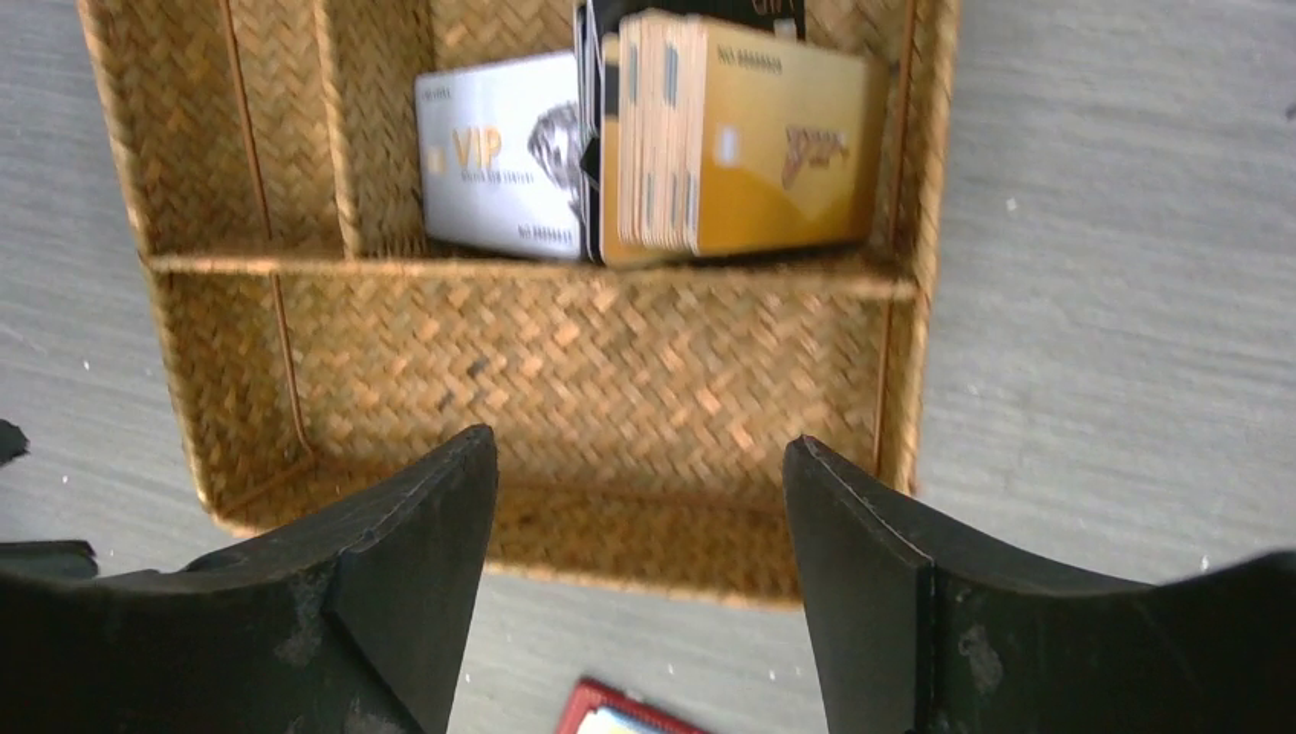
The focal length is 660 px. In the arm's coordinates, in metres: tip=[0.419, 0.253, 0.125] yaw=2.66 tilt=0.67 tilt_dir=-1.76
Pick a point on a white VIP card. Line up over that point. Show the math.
White VIP card: pixel (502, 146)
Going straight down, the gripper lands at: (708, 348)
Offset right in the picture ≈ -0.060 m
Offset up in the picture ≈ 0.070 m
Picture right, in the arm's axes = (cos(yaw), sin(yaw)) = (cos(2.66), sin(2.66)) = (-0.886, 0.463)
Picture up, in the arm's axes = (-sin(yaw), cos(yaw)) = (-0.463, -0.886)
Move = offset right × picture right + offset up × picture up = -0.060 × (-0.886, 0.463) + 0.070 × (-0.463, -0.886) = (0.021, -0.090) m
New position = tip + move = (0.419, 0.253) + (0.021, -0.090) = (0.440, 0.163) m
Length of the move = √(0.021² + (-0.090)²) = 0.092 m
Lined up before the move (within 0.02 m)? 0.092 ≥ 0.02, so no
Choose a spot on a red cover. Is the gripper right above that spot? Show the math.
Red cover: pixel (592, 695)
Going straight down, the gripper lands at: (708, 348)
Offset right in the picture ≈ -0.052 m
Offset up in the picture ≈ -0.169 m
Picture right, in the arm's axes = (cos(yaw), sin(yaw)) = (cos(2.66), sin(2.66)) = (-0.886, 0.463)
Picture up, in the arm's axes = (-sin(yaw), cos(yaw)) = (-0.463, -0.886)
Move = offset right × picture right + offset up × picture up = -0.052 × (-0.886, 0.463) + (-0.169) × (-0.463, -0.886) = (0.124, 0.126) m
New position = tip + move = (0.419, 0.253) + (0.124, 0.126) = (0.543, 0.379) m
Length of the move = √(0.124² + 0.126²) = 0.177 m
Lined up (within 0.02 m)? 0.177 ≥ 0.02, so no
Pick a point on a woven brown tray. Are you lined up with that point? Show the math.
Woven brown tray: pixel (358, 340)
Going straight down, the gripper lands at: (708, 348)
Offset right in the picture ≈ -0.150 m
Offset up in the picture ≈ -0.004 m
Picture right, in the arm's axes = (cos(yaw), sin(yaw)) = (cos(2.66), sin(2.66)) = (-0.886, 0.463)
Picture up, in the arm's axes = (-sin(yaw), cos(yaw)) = (-0.463, -0.886)
Move = offset right × picture right + offset up × picture up = -0.150 × (-0.886, 0.463) + (-0.004) × (-0.463, -0.886) = (0.135, -0.066) m
New position = tip + move = (0.419, 0.253) + (0.135, -0.066) = (0.554, 0.187) m
Length of the move = √(0.135² + (-0.066)²) = 0.150 m
Lined up (within 0.02 m)? 0.150 ≥ 0.02, so no
